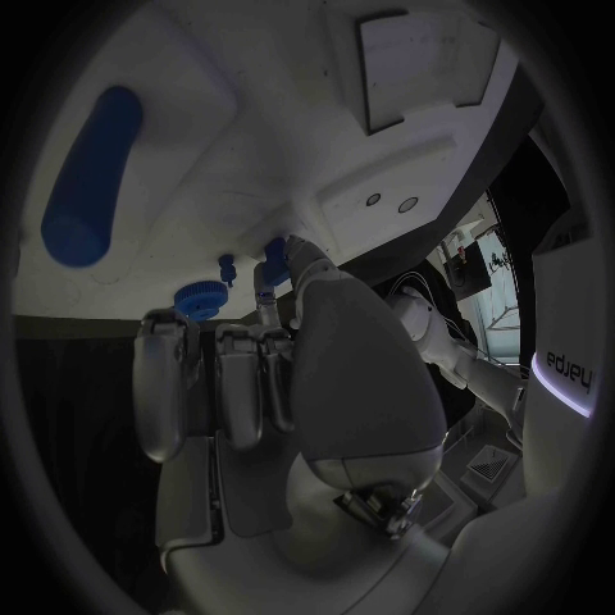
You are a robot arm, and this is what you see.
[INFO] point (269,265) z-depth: 0.127 metres
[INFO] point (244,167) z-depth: 0.073 metres
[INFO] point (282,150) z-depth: 0.072 metres
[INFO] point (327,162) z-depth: 0.086 metres
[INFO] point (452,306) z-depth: 1.080 metres
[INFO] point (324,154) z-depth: 0.080 metres
